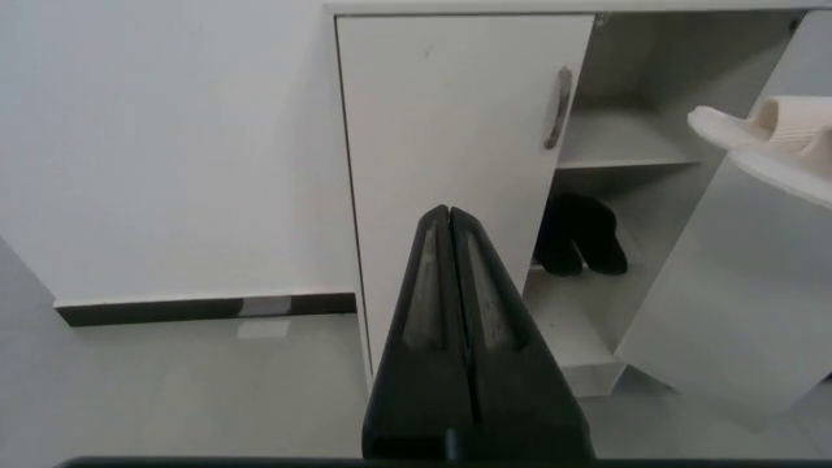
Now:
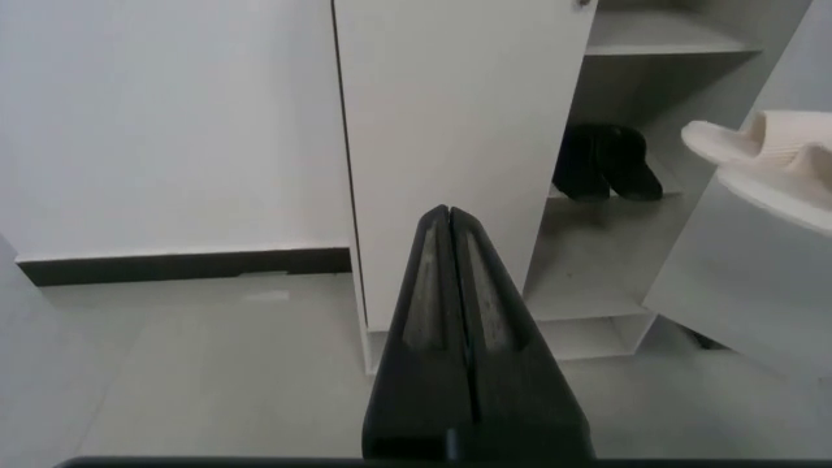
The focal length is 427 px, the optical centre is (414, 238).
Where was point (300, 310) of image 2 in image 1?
[310, 350]
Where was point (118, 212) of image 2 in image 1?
[148, 263]
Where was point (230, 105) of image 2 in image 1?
[253, 178]
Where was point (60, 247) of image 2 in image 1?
[93, 292]
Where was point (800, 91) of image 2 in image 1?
[730, 199]
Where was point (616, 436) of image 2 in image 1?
out of view
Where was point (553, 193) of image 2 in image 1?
[533, 264]
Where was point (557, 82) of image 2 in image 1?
[531, 194]
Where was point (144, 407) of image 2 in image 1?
[172, 442]
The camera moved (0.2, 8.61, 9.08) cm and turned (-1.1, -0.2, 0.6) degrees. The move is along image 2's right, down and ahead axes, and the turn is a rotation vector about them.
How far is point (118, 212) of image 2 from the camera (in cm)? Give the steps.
Match in image 1: (148, 263)
Lens distortion: small
Without the rotation = (148, 263) rotated by (1.1, 0.2, -0.6) degrees = (151, 258)
Disparity in y = 258 - 212 = 46 px
Pixels from centre = 258 - 238 = 20 px
Depth = (focal length * move down - pixels from centre * move ahead) / disparity = (427 * 8.61 - 20 * 9.08) / 46 = (3676.47 - 181.6) / 46 = 3494.87 / 46 = 76.0 cm
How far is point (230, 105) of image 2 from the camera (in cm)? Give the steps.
Match in image 1: (253, 178)
Lens distortion: small
Without the rotation = (253, 178) rotated by (1.1, 0.2, -0.6) degrees = (254, 171)
Disparity in y = 171 - 105 = 66 px
Pixels from centre = 171 - 238 = -67 px
Depth = (focal length * move down - pixels from centre * move ahead) / disparity = (427 * 8.61 - (-67) * 9.08) / 66 = (3676.47 - (-608.36)) / 66 = 4284.83 / 66 = 64.9 cm
